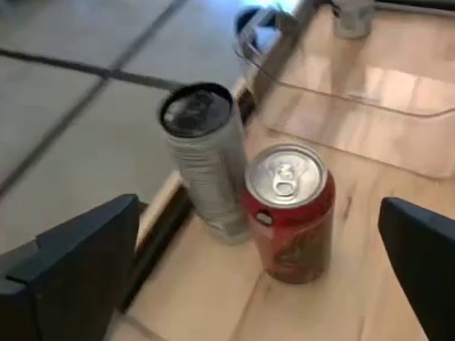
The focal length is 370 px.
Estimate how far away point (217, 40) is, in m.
2.065
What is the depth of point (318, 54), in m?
0.521
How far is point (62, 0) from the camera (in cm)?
275.9
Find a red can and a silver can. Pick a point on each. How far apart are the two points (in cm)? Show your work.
Red can: pixel (289, 195), depth ≈ 24.0 cm
Silver can: pixel (200, 122), depth ≈ 25.1 cm
Offset in the image plane ≈ 7.6 cm
Depth offset = 25.1 − 24.0 = 1.1 cm
Distance = √(offset in the image plane² + depth offset²) = √(7.6² + 1.1²) = 7.7 cm
